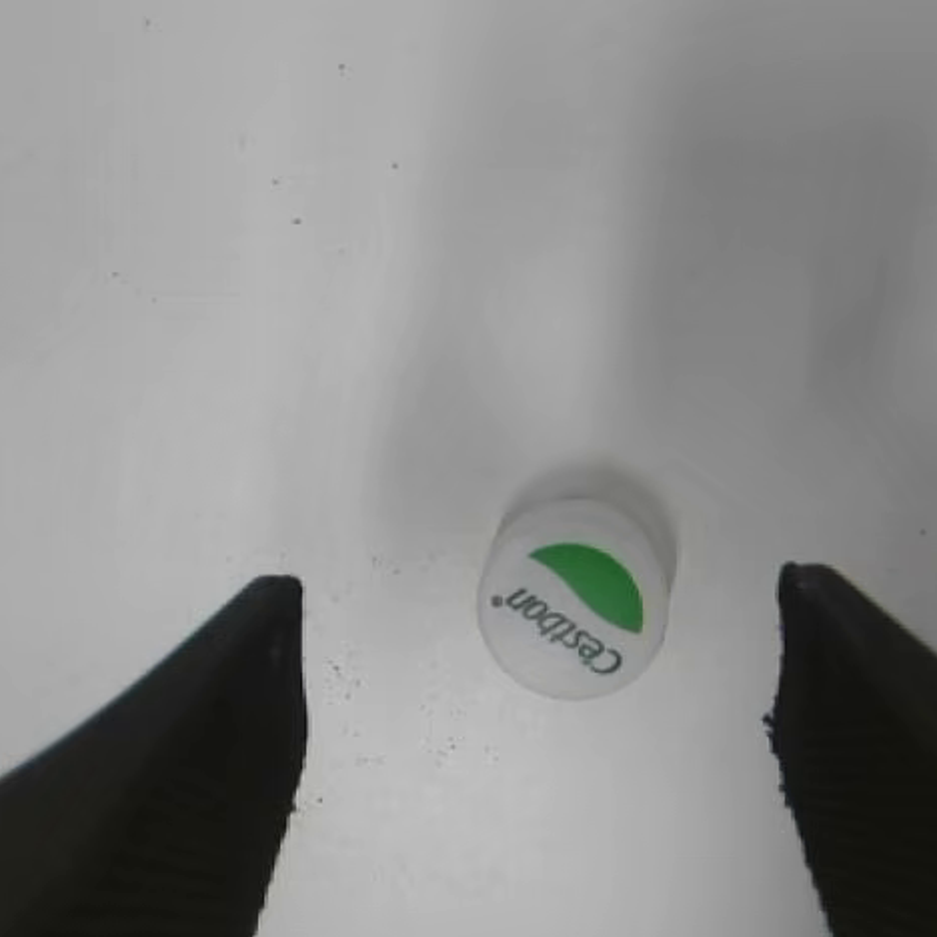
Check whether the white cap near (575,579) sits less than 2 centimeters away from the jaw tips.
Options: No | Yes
No
